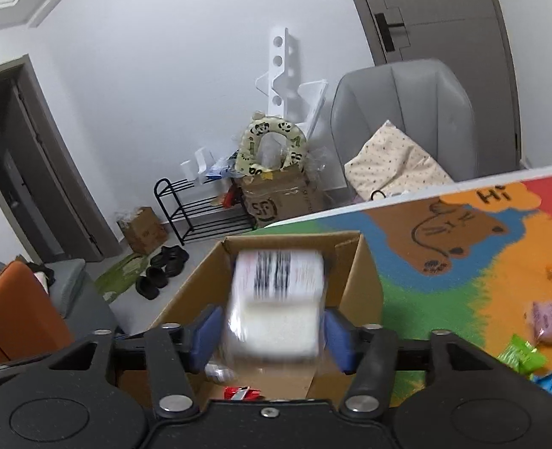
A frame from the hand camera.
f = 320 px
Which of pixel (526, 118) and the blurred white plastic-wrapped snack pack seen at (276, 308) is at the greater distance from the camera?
Between pixel (526, 118) and the blurred white plastic-wrapped snack pack seen at (276, 308), the greater distance from the camera belongs to pixel (526, 118).
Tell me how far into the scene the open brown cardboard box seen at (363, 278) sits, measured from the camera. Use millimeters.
In camera coordinates, the open brown cardboard box seen at (363, 278) has a depth of 243 mm.
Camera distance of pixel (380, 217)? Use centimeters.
Measured from the camera, pixel (380, 217) is 47.2 cm away.
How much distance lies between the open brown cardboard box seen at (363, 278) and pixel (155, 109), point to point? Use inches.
The actual distance between the open brown cardboard box seen at (363, 278) and pixel (155, 109) is close to 86.7 in.
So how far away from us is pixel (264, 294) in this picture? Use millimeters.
The z-distance from the camera to pixel (264, 294) is 141 mm.
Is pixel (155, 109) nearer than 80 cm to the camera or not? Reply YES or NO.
NO
